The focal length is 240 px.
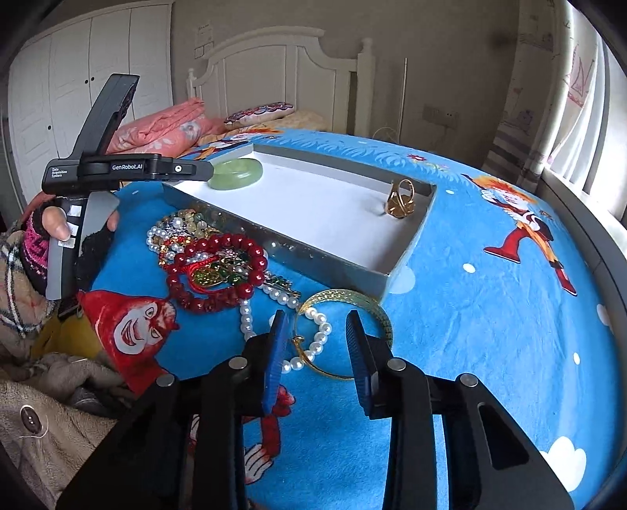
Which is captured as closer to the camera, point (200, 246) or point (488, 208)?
point (200, 246)

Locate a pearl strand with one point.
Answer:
(282, 302)

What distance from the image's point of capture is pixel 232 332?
0.468 ft

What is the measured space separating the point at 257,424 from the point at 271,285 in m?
0.094

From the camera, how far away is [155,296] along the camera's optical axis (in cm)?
16.2

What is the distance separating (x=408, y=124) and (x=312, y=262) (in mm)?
1157

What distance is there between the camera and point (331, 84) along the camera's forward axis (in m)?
1.025

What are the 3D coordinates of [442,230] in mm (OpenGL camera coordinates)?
(134, 31, -231)

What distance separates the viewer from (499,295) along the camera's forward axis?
0.529ft

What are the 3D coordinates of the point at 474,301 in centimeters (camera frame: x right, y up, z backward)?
(12.5, -3.3, -15.9)

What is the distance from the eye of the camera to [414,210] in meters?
0.245

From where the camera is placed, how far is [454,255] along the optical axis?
0.199m

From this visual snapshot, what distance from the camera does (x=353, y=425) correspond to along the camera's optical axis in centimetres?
10.2

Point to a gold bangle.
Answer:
[370, 307]

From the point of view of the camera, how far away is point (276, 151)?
0.342 meters

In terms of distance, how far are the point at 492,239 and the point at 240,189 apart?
0.312 metres

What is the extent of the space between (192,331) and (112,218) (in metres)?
0.153

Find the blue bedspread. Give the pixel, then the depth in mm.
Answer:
(490,334), 136 mm

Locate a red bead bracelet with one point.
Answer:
(216,275)

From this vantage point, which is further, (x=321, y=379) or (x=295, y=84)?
(x=295, y=84)

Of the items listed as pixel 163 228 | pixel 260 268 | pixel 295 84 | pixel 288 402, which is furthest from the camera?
pixel 295 84
